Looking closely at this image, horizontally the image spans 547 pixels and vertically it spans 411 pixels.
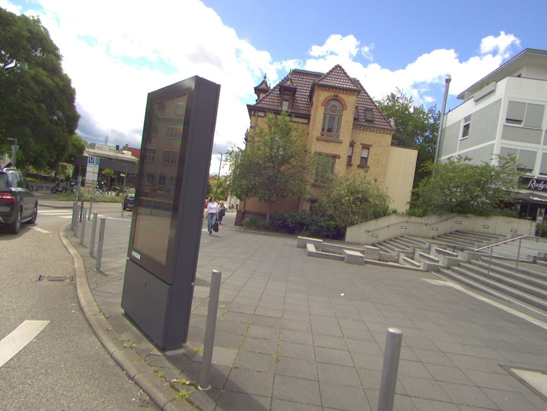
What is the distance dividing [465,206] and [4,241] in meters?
21.6

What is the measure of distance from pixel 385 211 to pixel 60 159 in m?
35.6

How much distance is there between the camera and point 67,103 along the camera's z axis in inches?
1354

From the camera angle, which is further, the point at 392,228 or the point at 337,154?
the point at 337,154

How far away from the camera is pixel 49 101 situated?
32.6 m

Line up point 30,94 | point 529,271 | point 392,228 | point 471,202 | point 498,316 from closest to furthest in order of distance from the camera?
point 498,316 → point 529,271 → point 392,228 → point 471,202 → point 30,94

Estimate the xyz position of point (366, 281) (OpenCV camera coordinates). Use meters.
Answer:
(2.36, 1.84, 8.51)

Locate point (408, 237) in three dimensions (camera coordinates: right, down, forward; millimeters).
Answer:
(7814, 1809, 19471)

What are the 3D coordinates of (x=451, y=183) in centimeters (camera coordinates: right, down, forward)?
(1143, -134, 2171)

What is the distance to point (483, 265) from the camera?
11.0m

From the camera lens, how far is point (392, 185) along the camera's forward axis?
27.9m

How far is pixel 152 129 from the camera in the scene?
4065 millimetres

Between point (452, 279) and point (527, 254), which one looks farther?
point (527, 254)

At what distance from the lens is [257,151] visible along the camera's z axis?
74.5 feet

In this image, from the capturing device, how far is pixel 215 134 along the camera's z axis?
130 inches

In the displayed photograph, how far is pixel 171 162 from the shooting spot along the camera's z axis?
4868 cm

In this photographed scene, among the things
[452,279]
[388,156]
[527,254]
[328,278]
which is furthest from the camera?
[388,156]

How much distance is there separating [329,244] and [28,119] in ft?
95.7

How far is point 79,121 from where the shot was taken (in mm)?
36705

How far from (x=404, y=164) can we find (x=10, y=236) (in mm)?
26337

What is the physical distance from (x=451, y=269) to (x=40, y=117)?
116 feet

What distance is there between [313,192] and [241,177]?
6.30 metres

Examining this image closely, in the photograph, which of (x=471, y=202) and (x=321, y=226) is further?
(x=471, y=202)
